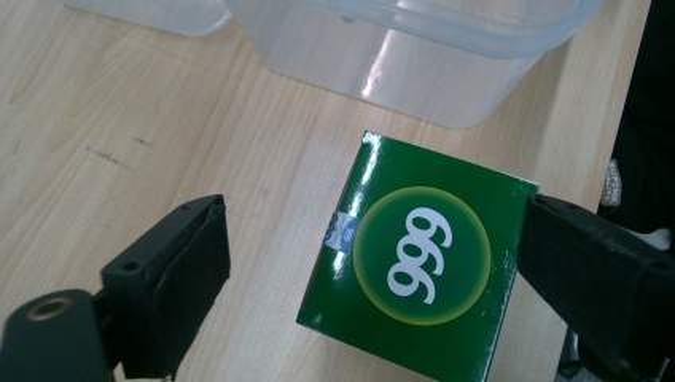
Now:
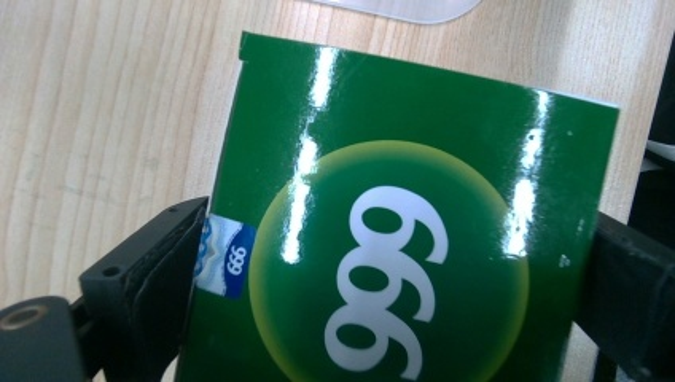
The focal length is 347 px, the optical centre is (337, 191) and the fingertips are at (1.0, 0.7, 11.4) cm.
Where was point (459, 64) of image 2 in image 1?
[471, 154]
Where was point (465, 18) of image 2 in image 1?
[477, 127]
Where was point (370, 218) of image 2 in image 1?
[416, 221]
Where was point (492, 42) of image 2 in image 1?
[494, 143]
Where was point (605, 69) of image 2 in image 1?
[567, 168]
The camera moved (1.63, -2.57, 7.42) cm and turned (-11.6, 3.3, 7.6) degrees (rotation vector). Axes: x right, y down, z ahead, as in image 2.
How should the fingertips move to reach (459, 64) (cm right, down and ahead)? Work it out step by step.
Same point in image 1: (471, 154)
Lens distortion: small
Corrected for the turn = (471, 154) rotated by (11.6, -3.3, -7.6) degrees = (443, 65)
Shift in x = 443 − 459 = -16 px
Pixels from centre = 443 − 337 = 106 px
Depth = (focal length × move right − pixels from centre × move ahead) / shift = (347 × 1.63 − 106 × 7.42) / (-16) = (565.61 − 786.52) / (-16) = -220.91 / (-16) = 13.8 cm
Right of the camera = (x − centre x) × depth / focal length = (459 − 337) × 13.8 / 347 = 4.9 cm
Down from the camera = (y − centre y) × depth / focal length = (64 − 191) × 13.8 / 347 = -5.1 cm
From the fingertips = (right, down, depth) − fingertips = (4.9, -5.1, 13.8) − (1.0, 0.7, 11.4) = (3.9, -5.8, 2.4) cm
Between the fingers? no
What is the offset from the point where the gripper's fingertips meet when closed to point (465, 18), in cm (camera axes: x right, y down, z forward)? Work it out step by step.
Same point in image 1: (477, 127)
Lens distortion: small
Corrected for the turn = (477, 127) rotated by (11.6, -3.3, -7.6) degrees = (448, 35)
Shift in x = 448 − 465 = -17 px
Pixels from centre = 448 − 337 = 111 px
Depth = (focal length × move right − pixels from centre × move ahead) / shift = (347 × 1.63 − 111 × 7.42) / (-17) = (565.61 − 823.62) / (-17) = -258.01 / (-17) = 15.2 cm
Right of the camera ≈ 5.7 cm
Down from the camera ≈ -7.7 cm
From the fingertips = (right, down, depth) − fingertips = (5.7, -7.7, 15.2) − (1.0, 0.7, 11.4) = (4.7, -8.4, 3.8) cm
Between the fingers? no
